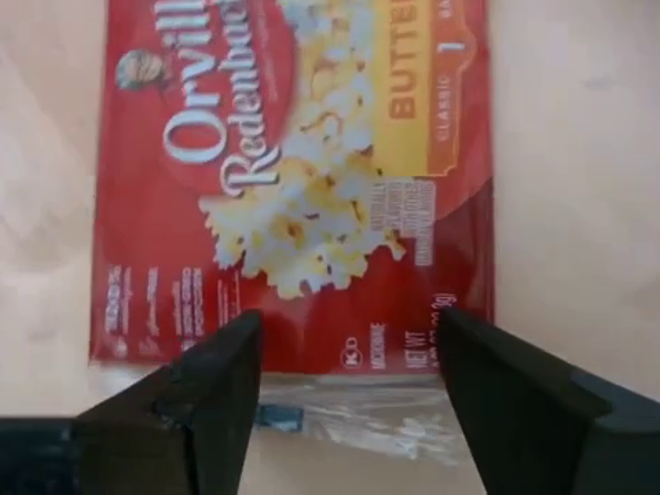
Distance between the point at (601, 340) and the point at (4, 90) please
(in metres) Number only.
0.182
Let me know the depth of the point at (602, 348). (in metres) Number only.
0.099
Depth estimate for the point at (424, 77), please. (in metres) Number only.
0.106
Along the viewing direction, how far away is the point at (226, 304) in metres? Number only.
0.107
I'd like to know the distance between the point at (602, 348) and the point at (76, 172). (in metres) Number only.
0.146
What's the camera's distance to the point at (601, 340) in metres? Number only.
0.099
